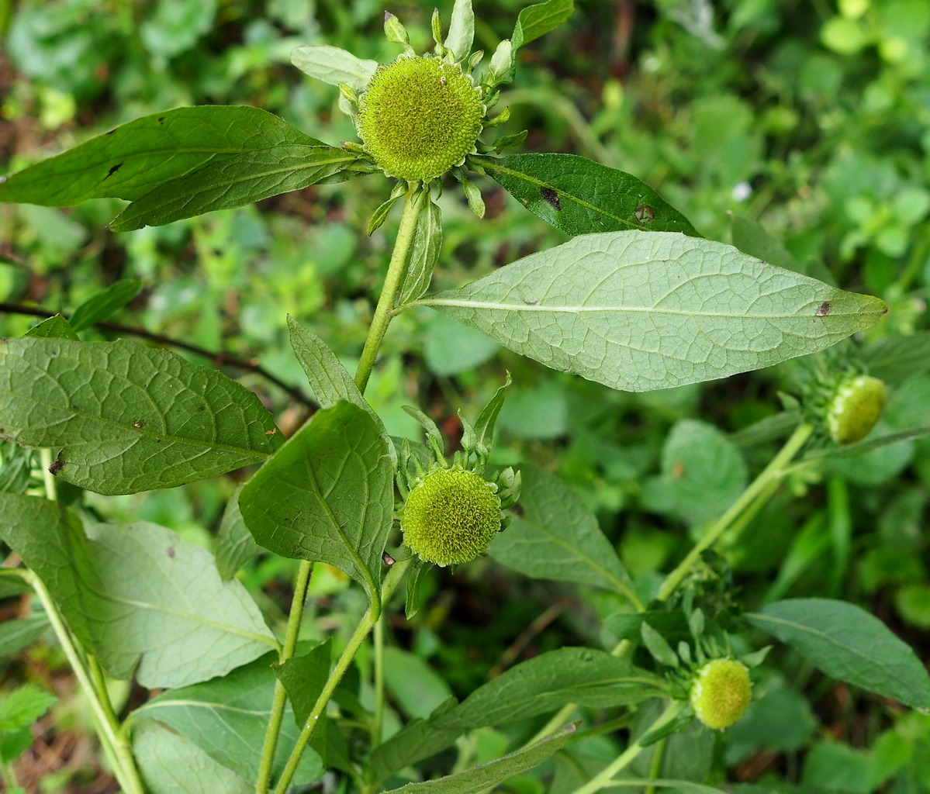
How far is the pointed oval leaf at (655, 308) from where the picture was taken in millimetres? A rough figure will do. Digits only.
211
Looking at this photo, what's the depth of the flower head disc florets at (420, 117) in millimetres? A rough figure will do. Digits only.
209
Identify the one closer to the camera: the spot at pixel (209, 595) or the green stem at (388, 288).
green stem at (388, 288)
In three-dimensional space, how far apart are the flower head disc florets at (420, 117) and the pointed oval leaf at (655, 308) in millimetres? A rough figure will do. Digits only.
50
